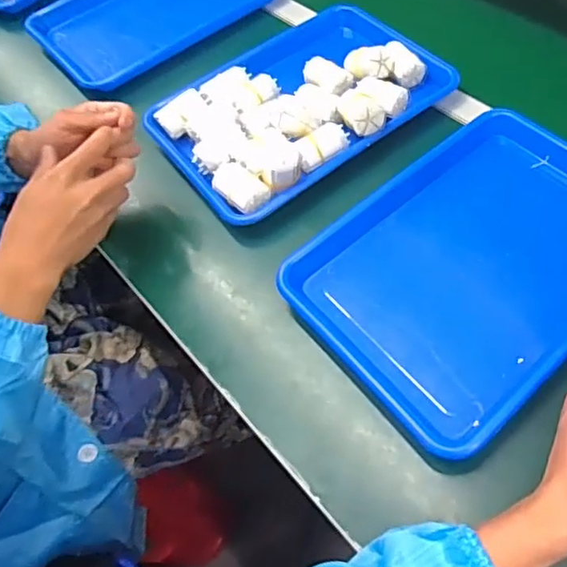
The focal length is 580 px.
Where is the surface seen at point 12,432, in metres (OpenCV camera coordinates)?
(-0.226, 0.124, 0.570)

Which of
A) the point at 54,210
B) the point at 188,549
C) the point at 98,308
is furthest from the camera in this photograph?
the point at 188,549

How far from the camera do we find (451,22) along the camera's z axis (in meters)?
0.910

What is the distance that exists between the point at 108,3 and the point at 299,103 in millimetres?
481

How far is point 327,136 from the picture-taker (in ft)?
2.098

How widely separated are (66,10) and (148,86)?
0.244 m

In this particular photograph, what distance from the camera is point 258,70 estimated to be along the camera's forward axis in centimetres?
74.0

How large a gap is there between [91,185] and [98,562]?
0.492 meters

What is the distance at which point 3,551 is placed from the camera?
78.5 cm

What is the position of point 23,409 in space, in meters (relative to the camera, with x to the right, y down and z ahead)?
(-0.220, 0.105, 0.573)

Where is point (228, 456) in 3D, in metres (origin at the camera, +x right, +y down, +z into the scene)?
(-0.093, 0.320, 1.181)

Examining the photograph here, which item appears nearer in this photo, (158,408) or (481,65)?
(158,408)

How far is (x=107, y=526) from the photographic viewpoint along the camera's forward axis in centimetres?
80.6

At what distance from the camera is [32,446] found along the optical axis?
698 mm

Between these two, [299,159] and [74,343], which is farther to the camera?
[74,343]

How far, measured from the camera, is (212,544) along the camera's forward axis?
121.1cm

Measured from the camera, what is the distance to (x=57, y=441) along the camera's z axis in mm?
724

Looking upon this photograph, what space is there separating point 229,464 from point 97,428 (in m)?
0.490

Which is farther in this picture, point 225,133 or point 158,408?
point 158,408

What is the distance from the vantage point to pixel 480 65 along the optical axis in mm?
921

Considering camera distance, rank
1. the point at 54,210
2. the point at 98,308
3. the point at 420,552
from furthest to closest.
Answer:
the point at 98,308, the point at 54,210, the point at 420,552

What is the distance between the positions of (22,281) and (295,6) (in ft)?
1.916

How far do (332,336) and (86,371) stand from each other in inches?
13.62
